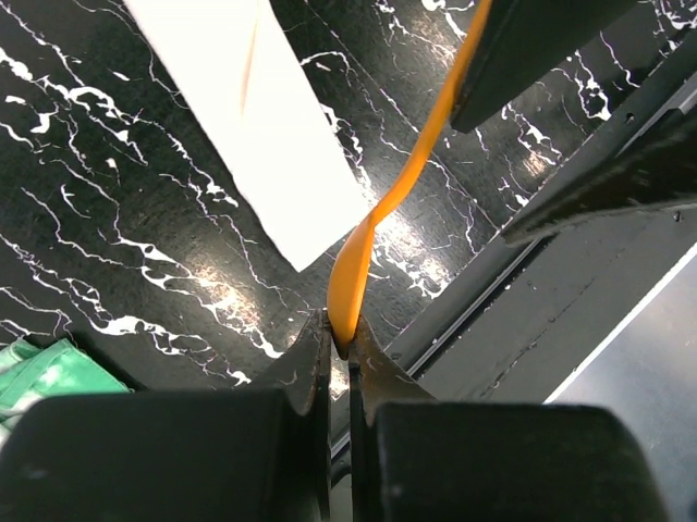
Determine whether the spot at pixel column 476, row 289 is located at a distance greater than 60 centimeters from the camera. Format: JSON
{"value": false}

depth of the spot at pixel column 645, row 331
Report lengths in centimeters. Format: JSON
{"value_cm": 42.4}

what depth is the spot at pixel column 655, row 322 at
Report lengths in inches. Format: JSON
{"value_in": 16.7}

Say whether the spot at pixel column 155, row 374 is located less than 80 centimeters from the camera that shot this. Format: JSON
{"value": true}

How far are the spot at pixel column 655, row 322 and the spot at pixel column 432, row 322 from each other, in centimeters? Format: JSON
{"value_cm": 23.9}

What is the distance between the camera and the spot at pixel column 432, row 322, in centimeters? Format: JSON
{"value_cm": 38.0}

